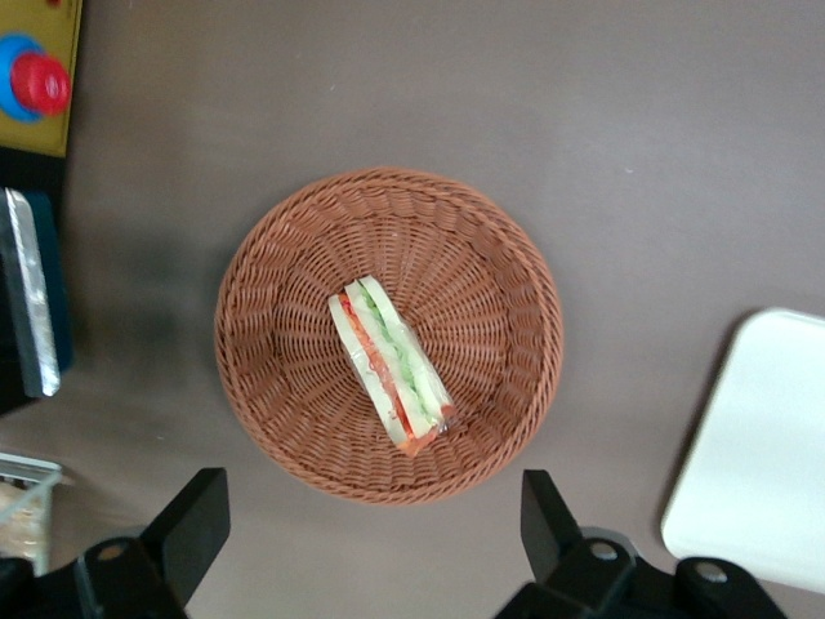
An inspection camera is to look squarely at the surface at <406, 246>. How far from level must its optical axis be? Approximately 87°.
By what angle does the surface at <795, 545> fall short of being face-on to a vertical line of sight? Approximately 1°.
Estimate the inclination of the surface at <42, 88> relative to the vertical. Approximately 8°.
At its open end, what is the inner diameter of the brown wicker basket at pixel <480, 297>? Approximately 27.3 centimetres.
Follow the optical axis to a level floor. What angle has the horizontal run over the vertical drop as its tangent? Approximately 12°.
